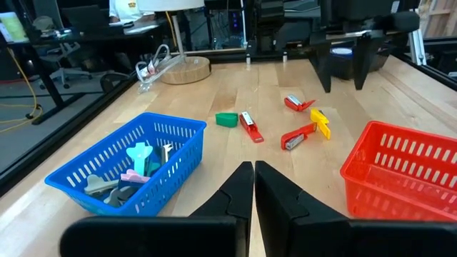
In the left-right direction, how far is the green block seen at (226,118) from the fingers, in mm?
Left by 19 millimeters.
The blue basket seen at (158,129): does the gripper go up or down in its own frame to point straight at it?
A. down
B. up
A
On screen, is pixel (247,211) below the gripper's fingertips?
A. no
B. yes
B
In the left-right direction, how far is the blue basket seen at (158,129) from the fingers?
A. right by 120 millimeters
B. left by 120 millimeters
B
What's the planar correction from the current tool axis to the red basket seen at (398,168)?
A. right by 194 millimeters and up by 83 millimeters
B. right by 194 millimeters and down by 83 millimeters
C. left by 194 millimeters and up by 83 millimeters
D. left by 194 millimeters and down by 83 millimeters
B
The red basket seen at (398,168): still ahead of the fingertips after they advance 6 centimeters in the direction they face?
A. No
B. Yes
B
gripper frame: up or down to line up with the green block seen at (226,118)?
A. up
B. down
B
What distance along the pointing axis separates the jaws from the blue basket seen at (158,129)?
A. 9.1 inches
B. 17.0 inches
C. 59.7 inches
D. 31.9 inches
A
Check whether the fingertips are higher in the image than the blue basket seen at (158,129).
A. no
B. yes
A
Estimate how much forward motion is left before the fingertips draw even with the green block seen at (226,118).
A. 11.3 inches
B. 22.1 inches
A
